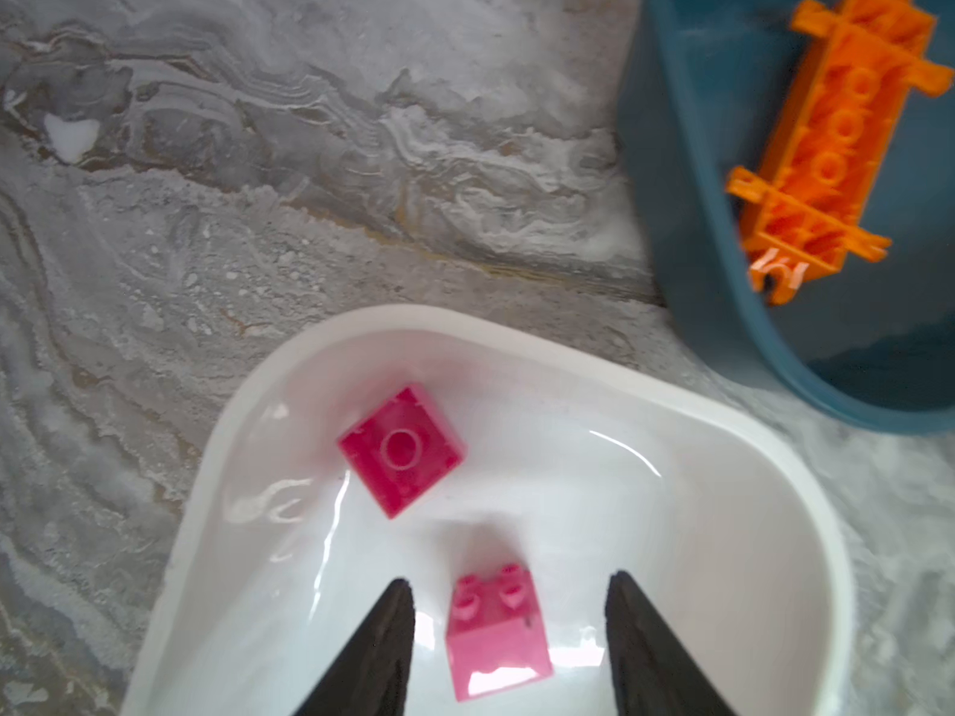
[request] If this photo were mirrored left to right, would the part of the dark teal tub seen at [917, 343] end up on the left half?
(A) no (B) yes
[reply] B
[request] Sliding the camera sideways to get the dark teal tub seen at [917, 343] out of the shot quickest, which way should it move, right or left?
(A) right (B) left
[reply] B
